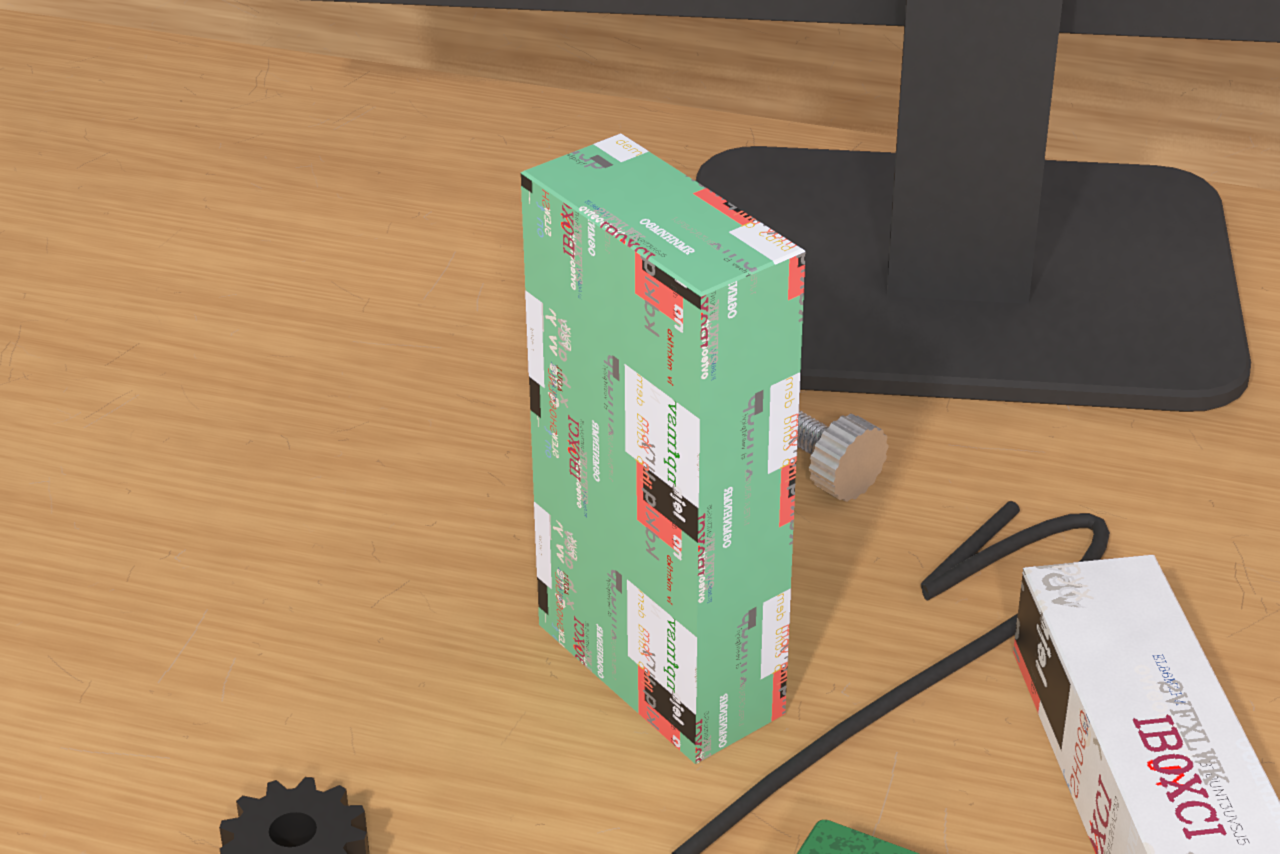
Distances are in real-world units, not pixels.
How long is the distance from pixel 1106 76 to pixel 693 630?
1.836 ft

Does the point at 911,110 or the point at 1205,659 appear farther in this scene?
the point at 911,110

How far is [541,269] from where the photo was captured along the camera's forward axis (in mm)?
679

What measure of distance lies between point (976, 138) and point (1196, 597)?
0.195m

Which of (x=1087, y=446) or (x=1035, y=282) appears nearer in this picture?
(x=1087, y=446)

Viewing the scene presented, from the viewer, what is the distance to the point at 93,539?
808mm

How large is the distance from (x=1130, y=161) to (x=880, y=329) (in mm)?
332

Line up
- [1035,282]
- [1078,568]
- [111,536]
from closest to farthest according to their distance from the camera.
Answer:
[1078,568] < [111,536] < [1035,282]

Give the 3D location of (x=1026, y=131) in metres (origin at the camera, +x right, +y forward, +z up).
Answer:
(0.143, 0.862, 0.109)

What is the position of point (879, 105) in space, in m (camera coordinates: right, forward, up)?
(0.123, 1.195, 0.165)

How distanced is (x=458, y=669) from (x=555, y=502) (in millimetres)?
69

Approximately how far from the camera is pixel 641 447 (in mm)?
671

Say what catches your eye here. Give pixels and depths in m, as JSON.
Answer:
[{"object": "monitor", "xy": [970, 214], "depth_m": 0.886}]

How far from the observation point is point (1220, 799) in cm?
65.3

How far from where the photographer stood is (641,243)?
63.5 centimetres

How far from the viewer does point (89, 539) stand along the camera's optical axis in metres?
0.808

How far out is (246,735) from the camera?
0.730m

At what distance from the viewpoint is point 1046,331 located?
891 mm
